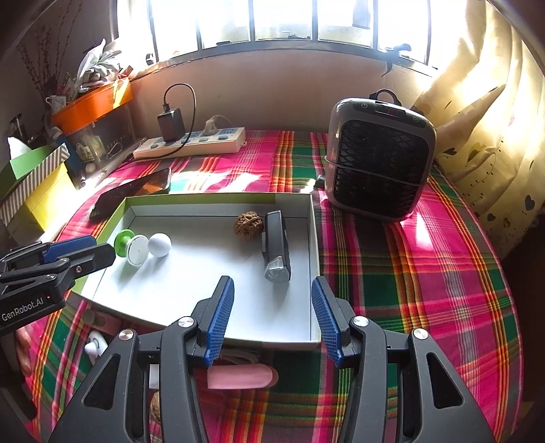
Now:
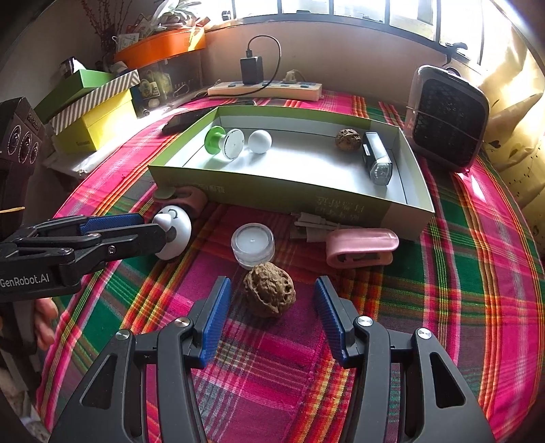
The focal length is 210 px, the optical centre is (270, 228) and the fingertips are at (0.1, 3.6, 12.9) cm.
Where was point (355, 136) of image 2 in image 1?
[254, 222]
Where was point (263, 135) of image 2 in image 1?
[160, 239]
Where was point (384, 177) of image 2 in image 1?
[282, 276]
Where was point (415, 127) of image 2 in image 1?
[336, 184]
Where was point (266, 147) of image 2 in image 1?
[166, 250]
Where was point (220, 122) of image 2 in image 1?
[133, 211]
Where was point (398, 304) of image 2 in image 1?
[285, 416]
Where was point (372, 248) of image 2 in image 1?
[244, 386]
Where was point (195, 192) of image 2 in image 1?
[108, 319]
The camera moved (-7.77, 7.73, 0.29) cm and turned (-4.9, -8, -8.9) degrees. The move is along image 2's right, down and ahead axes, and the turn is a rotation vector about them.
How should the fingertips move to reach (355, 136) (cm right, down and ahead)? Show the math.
Match in image 1: (254, 222)
Lens distortion: too large to triangulate
Depth by eye ≈ 20.0 cm
Right of the camera ≈ 9.2 cm
Down from the camera ≈ -10.1 cm
From the fingertips = (right, down, depth) − fingertips = (9.2, -10.1, 20.0) − (0.1, 3.6, 12.9) = (9.1, -13.7, 7.1) cm
Would the fingertips close on that exact spot? no
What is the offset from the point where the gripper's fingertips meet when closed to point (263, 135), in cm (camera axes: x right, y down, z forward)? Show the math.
Match in image 1: (160, 239)
Lens distortion: too large to triangulate
Depth by eye ≈ 20.4 cm
Right of the camera ≈ -0.7 cm
Down from the camera ≈ -9.8 cm
From the fingertips = (right, down, depth) − fingertips = (-0.7, -9.8, 20.4) − (0.1, 3.6, 12.9) = (-0.8, -13.4, 7.5) cm
Would the fingertips close on that exact spot? no
